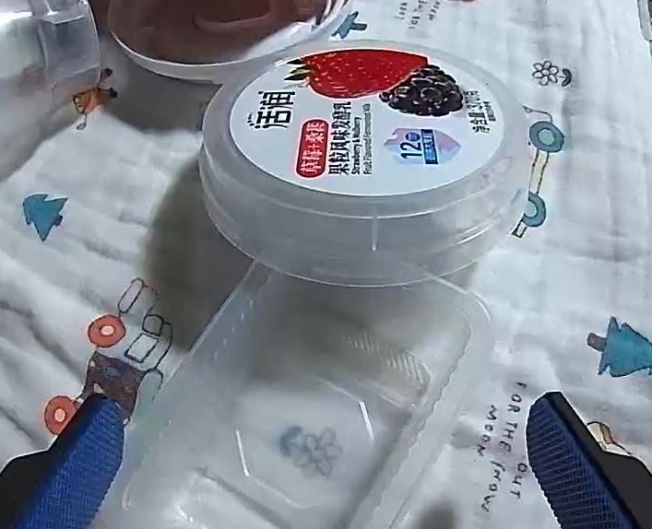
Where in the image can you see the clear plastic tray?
(314, 441)

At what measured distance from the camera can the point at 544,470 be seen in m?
0.105

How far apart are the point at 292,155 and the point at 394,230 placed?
0.030m

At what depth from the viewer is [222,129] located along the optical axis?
142 millimetres

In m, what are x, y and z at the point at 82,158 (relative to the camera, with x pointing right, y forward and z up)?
(-0.083, 0.179, 0.036)

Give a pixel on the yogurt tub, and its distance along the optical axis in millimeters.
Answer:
(369, 156), 133 millimeters

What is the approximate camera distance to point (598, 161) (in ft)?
0.575

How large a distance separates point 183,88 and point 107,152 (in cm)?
3.6

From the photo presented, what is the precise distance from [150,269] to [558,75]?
0.160 m

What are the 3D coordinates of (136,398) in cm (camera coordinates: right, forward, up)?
(-5.1, 14.4, -3.6)

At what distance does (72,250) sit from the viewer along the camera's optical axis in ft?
0.537

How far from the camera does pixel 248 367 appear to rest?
149 mm

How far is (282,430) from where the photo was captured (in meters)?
0.141

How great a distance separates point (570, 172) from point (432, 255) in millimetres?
77

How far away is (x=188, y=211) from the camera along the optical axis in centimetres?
17.0

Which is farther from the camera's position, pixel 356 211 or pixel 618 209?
pixel 618 209

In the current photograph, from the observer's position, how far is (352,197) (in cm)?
12.3

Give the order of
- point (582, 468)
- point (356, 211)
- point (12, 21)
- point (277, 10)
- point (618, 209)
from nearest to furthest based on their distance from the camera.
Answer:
point (582, 468), point (356, 211), point (12, 21), point (618, 209), point (277, 10)

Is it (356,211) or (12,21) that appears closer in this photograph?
(356,211)
